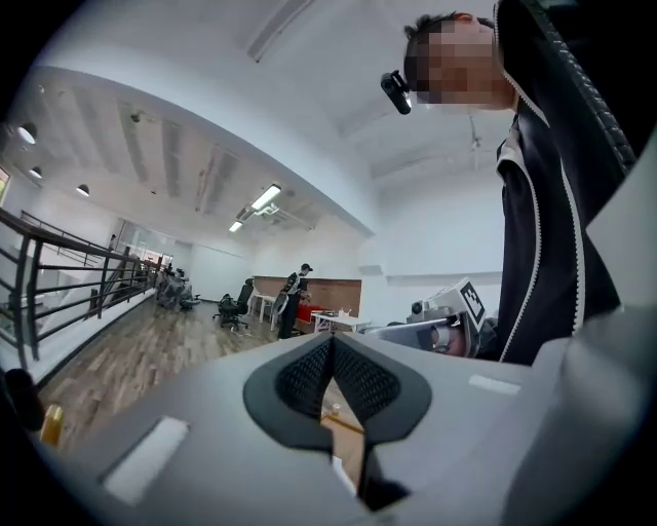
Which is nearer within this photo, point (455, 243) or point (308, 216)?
point (455, 243)

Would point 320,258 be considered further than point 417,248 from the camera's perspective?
Yes

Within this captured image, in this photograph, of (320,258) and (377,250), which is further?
(320,258)

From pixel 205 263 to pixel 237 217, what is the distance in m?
2.189

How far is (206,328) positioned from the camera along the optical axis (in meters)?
2.399

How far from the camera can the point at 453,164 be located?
174.8cm

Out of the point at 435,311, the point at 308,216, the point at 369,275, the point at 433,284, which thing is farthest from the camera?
the point at 308,216

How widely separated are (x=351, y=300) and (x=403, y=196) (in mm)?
2054

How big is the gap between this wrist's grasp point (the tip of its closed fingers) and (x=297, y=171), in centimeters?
151.4

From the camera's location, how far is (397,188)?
250.7cm

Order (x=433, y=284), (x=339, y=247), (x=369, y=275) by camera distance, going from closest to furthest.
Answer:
(x=433, y=284)
(x=369, y=275)
(x=339, y=247)

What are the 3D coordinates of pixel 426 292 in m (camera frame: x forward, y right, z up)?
(1.961, 1.351, -0.480)

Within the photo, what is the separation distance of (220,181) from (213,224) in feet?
6.955

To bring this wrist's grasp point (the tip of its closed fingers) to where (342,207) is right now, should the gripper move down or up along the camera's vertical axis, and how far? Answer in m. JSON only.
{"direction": "up", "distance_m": 0.662}

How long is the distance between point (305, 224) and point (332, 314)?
2297 millimetres

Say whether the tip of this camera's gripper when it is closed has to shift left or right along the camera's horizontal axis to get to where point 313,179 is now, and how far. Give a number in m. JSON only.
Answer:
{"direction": "left", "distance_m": 0.184}

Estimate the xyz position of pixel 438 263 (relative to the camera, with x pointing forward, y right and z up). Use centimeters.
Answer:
(184.2, 145.5, -6.9)

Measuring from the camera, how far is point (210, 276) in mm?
4497

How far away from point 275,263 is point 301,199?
230.6 cm

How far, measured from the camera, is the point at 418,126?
60.31 inches

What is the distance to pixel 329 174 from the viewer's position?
1.662 metres

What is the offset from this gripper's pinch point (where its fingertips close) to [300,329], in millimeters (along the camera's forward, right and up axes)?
(3382, -748, -1655)

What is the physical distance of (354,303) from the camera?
2695 mm

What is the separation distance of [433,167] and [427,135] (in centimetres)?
52.5

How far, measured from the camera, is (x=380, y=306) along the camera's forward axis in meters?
2.278

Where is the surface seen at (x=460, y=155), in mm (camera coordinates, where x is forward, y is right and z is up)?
(1582, 1859, 1480)

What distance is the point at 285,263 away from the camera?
437.7 centimetres
